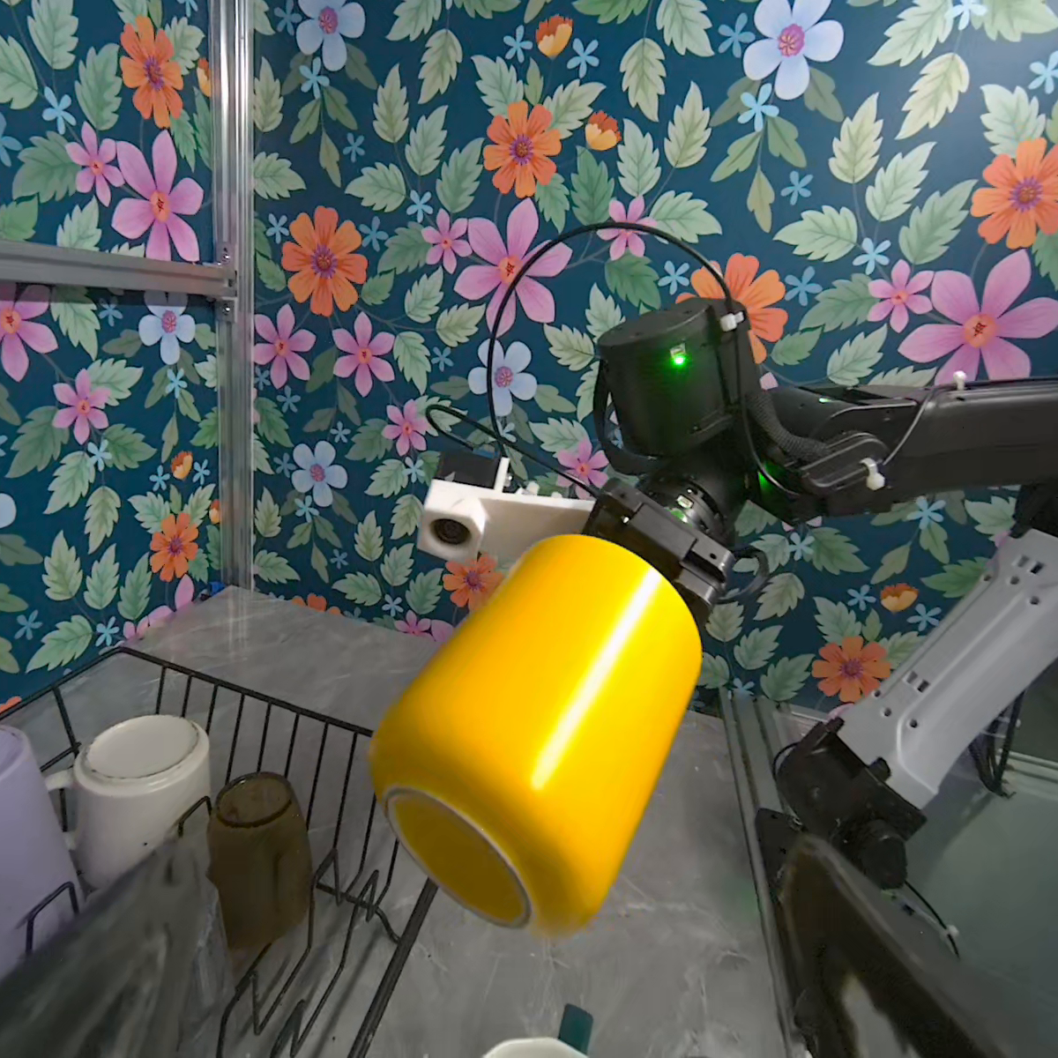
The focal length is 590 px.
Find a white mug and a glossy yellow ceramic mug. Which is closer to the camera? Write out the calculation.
White mug: at (138, 777), depth ≈ 38.9 cm
Glossy yellow ceramic mug: at (521, 747), depth ≈ 15.4 cm
Comparison: 15.4 < 38.9
Answer: glossy yellow ceramic mug
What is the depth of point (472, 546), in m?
0.29
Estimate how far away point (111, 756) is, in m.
0.40
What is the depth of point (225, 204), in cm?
74.3
